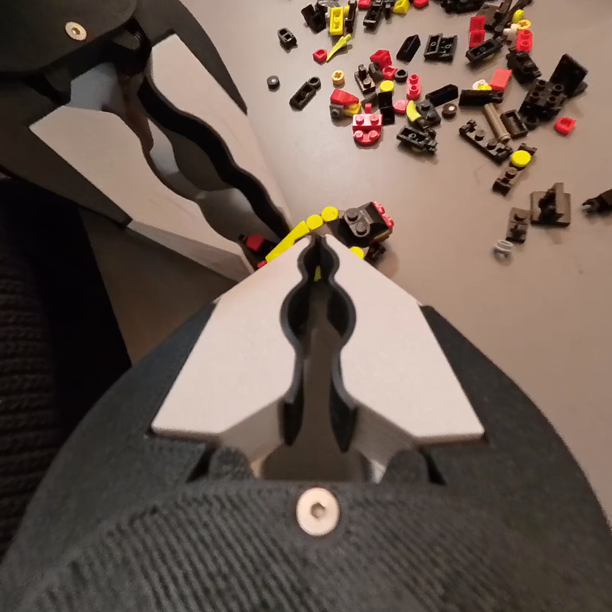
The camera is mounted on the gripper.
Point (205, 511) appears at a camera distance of 5.4 centimeters.
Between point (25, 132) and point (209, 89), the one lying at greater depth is point (209, 89).
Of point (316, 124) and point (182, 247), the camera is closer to point (182, 247).
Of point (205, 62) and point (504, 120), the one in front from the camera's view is point (205, 62).
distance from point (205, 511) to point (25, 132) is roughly 12.6 centimeters
